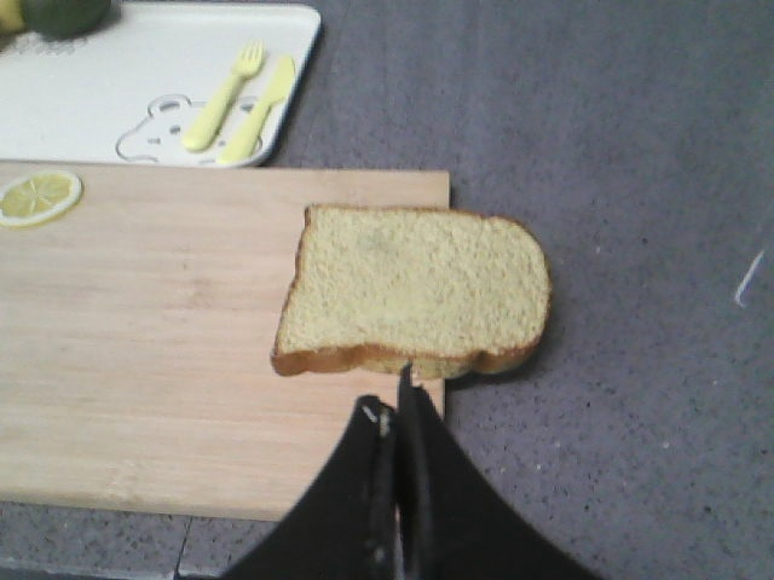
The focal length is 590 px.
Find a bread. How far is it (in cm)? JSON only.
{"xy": [442, 290], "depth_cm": 31.7}
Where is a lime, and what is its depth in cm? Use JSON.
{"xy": [57, 18], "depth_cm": 56.6}
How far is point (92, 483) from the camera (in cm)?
27.5
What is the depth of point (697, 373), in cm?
31.3
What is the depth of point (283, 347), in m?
0.299
